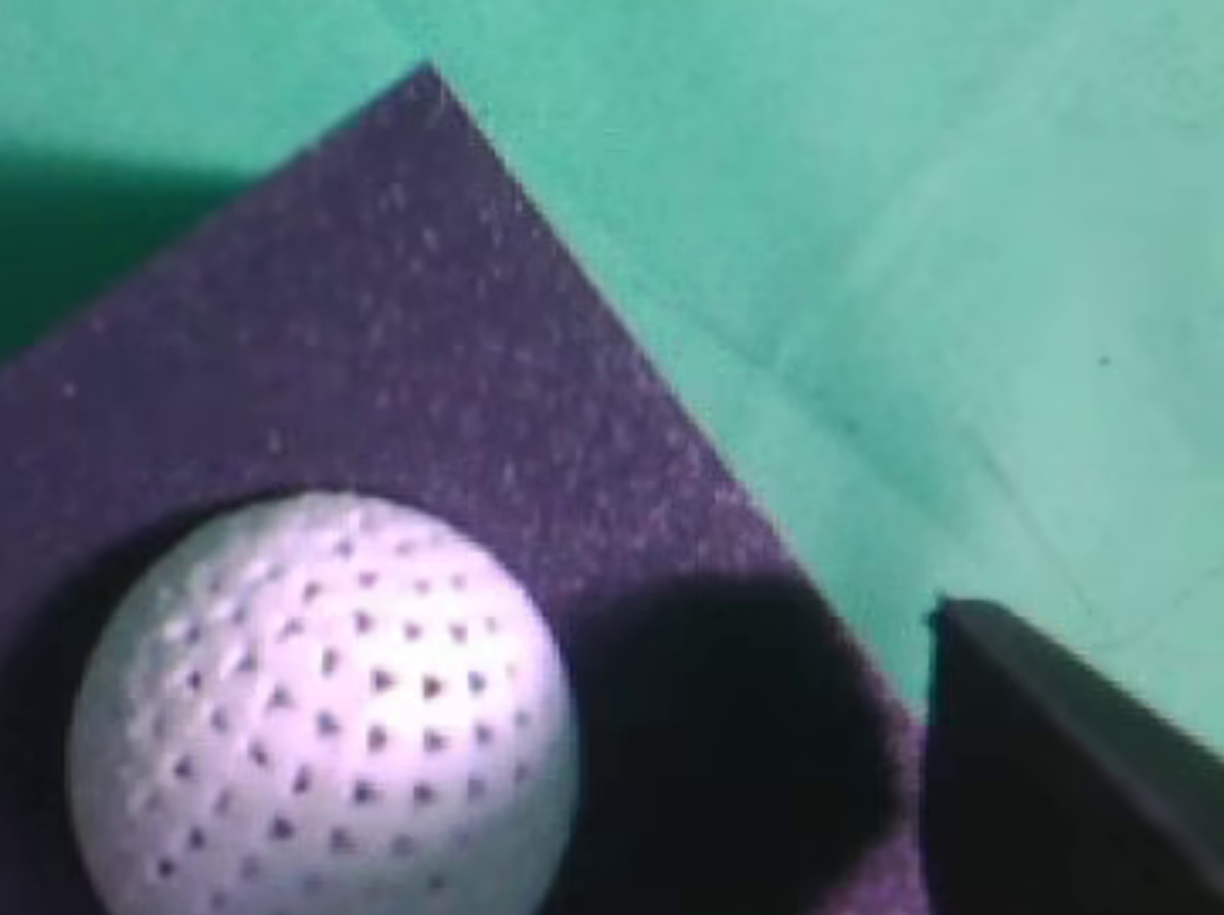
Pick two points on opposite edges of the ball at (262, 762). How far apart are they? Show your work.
Physical span ≈ 4.0 cm
Endpoints: (66, 762), (578, 762)
Span in pixels = 578 − 66 = 512 px
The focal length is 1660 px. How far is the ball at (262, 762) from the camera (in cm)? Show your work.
Depth = focal length × physical span ÷ span in pixels = 1660 × 4.0 ÷ 512 = 13.0 cm
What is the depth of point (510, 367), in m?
0.14
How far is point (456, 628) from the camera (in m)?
0.13
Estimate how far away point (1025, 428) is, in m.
0.22
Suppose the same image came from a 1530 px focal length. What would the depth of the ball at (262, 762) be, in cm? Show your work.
Depth = focal length × physical span ÷ span in pixels = 1530 × 4.0 ÷ 512 = 12.0 cm
